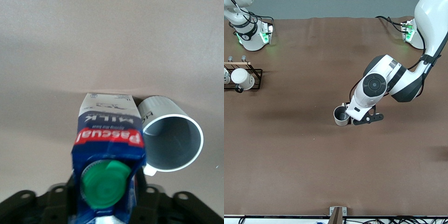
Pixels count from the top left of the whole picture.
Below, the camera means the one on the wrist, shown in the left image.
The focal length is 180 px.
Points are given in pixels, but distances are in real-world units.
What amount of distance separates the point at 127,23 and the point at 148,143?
0.608 feet

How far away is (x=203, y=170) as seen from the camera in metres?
0.34

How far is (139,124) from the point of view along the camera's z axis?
171mm

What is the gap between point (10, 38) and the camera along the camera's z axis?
0.28 meters

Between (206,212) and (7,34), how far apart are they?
322 millimetres

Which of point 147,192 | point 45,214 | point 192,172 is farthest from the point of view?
point 192,172

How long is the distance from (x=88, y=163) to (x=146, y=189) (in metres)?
0.04

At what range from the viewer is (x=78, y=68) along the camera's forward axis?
11.32 inches

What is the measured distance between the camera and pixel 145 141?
296 millimetres

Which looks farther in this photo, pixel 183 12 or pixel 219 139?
pixel 219 139

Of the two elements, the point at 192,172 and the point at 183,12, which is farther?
the point at 192,172

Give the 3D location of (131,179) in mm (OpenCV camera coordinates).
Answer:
(14, 48, 129)

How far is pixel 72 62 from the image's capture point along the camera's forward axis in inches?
11.21

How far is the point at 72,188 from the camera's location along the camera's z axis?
4.93 inches

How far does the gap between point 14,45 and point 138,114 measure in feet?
0.72

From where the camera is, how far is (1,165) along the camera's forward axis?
0.36 metres

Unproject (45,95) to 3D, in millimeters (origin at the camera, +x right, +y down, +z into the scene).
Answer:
(-109, -27, 305)
